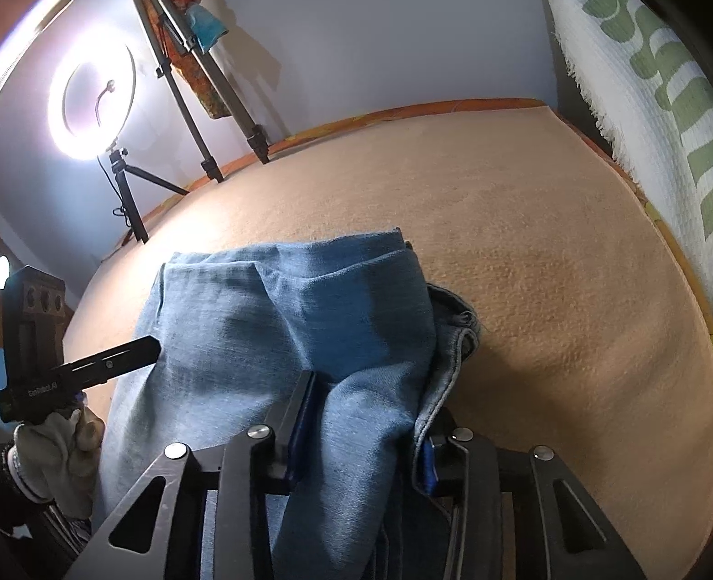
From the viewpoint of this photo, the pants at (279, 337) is 13.2 centimeters away.
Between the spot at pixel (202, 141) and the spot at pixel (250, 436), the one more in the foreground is the spot at pixel (250, 436).
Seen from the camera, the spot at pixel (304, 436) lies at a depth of 8.3 centimeters.
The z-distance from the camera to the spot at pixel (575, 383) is 9.7 centimeters.
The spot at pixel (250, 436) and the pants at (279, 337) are 6.5 centimeters apart.
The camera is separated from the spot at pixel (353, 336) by 10.2 centimeters.
